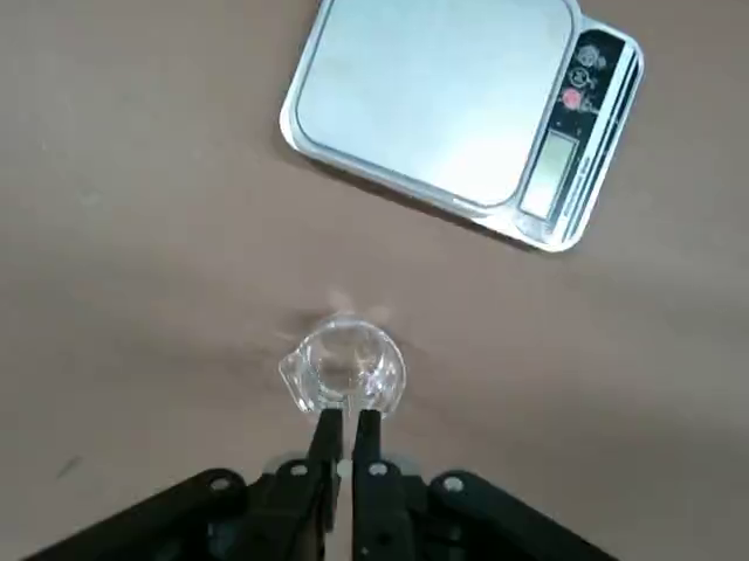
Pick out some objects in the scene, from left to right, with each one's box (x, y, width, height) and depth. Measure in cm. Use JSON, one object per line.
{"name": "clear glass beaker", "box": [279, 314, 127, 102], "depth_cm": 26.9}
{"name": "silver digital scale", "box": [281, 0, 363, 251], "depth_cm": 26.8}

